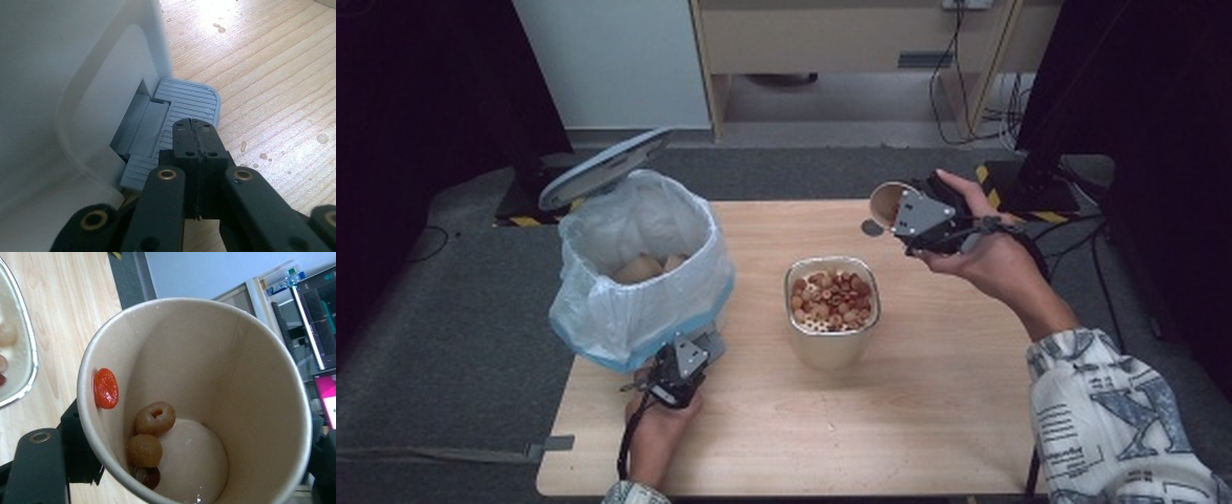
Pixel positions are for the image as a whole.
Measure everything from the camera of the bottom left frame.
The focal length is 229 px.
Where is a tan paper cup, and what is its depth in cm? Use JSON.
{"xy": [194, 398], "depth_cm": 14.6}
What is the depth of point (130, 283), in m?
1.582
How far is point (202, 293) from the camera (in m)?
1.451
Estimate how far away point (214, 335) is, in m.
0.106
